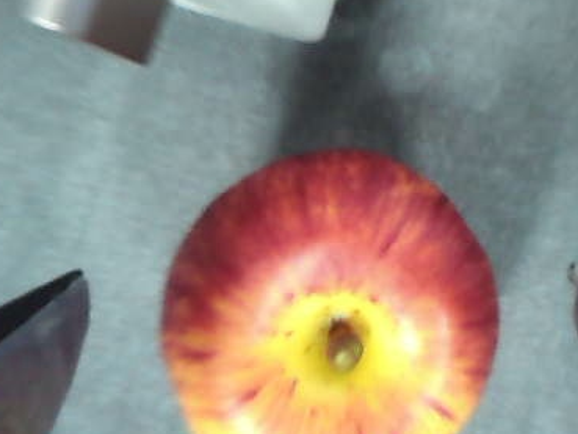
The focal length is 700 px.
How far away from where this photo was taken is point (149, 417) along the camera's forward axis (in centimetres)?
21.1

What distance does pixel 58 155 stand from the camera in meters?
0.211

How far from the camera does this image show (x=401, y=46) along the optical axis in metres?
0.194

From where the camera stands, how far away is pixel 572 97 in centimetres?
18.8

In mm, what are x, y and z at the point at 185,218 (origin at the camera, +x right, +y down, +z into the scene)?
(-30, 0, 207)

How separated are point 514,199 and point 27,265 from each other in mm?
141

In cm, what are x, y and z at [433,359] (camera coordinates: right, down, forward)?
(2.8, 2.7, 13.8)

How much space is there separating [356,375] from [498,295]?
7.0cm

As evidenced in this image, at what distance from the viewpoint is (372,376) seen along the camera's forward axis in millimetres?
140

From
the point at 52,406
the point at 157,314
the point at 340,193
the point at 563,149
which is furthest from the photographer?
the point at 157,314

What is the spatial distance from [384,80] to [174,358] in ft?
0.316

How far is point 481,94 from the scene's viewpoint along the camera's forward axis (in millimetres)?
192

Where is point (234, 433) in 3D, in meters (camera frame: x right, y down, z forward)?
(-0.010, 0.041, 0.141)

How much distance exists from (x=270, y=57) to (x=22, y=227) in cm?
8.8

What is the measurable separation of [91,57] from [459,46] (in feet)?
0.350

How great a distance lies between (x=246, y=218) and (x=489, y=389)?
96 millimetres

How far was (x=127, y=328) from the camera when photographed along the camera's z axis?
211 millimetres

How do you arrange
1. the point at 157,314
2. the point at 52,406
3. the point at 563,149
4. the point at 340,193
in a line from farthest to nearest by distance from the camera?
the point at 157,314 → the point at 563,149 → the point at 340,193 → the point at 52,406

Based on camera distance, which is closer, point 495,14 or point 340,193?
point 340,193

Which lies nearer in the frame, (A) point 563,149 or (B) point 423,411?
(B) point 423,411

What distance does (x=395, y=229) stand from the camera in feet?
0.451

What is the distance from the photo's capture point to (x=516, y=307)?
19.3cm

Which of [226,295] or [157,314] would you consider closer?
[226,295]
